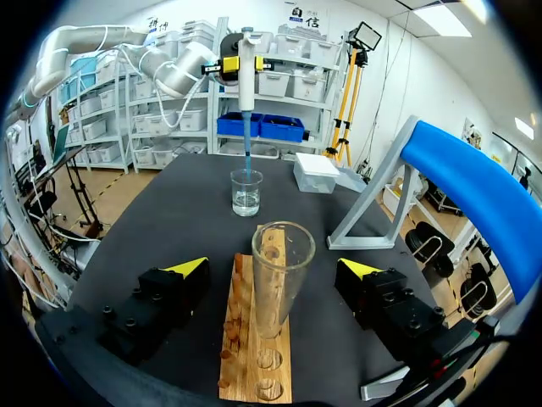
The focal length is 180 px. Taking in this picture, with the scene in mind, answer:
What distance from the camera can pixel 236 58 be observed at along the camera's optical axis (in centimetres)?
20.3

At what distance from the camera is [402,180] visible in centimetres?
176.4

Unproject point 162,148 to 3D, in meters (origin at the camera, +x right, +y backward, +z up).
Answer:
(-1.314, -1.736, 0.577)

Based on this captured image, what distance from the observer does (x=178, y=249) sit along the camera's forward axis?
276mm

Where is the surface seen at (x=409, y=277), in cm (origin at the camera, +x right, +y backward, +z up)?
(27.7, -26.2, -16.3)

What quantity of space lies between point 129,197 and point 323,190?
1.96 metres

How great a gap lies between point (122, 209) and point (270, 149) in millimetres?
1806

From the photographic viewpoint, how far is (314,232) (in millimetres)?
358

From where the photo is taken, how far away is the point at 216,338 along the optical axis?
0.549 feet

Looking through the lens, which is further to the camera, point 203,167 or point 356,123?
point 356,123

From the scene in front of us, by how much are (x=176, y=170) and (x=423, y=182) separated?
314.2 cm

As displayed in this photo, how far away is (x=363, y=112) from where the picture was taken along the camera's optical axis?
196.7cm

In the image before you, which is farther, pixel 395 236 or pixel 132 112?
pixel 132 112

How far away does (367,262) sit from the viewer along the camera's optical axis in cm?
29.9

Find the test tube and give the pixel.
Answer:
(279, 271)

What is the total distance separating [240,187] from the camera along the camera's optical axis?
334mm

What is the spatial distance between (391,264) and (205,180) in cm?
51.1

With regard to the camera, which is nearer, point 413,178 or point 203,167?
point 413,178
